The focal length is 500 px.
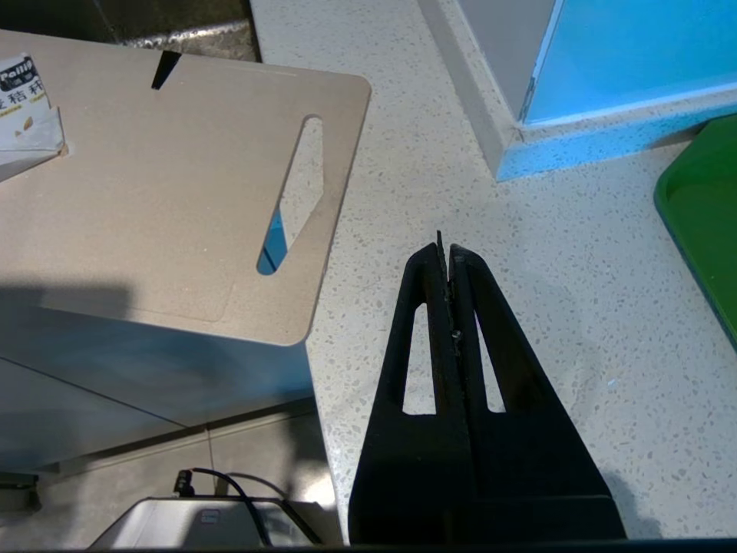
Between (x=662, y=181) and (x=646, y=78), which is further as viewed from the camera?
(x=662, y=181)

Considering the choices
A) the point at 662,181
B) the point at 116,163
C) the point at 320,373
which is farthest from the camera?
the point at 116,163

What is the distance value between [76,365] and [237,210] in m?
0.396

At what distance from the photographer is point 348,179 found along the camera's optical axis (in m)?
0.395

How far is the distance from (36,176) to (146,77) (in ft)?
0.400

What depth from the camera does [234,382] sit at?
859 mm

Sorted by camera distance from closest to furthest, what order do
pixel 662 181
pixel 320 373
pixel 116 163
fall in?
pixel 320 373 < pixel 662 181 < pixel 116 163

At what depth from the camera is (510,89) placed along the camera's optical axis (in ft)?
1.141

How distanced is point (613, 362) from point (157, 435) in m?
1.121

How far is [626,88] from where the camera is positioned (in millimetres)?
342

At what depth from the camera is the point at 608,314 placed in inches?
13.42

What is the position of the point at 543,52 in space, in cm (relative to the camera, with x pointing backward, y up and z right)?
(-29.7, 13.7, 10.7)

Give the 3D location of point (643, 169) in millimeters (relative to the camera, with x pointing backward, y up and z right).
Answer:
(-387, 86, 222)

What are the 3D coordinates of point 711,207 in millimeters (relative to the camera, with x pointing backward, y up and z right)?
(-372, 54, 268)

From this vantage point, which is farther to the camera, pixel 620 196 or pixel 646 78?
pixel 620 196

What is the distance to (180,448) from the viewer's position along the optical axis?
1172mm

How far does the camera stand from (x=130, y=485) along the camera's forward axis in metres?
1.144

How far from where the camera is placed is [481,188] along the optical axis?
0.386m

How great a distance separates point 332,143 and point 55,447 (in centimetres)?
91.3

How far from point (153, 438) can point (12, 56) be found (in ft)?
3.077

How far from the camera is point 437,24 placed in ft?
1.400

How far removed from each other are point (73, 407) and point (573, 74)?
815 millimetres

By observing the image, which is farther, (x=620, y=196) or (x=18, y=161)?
(x=18, y=161)
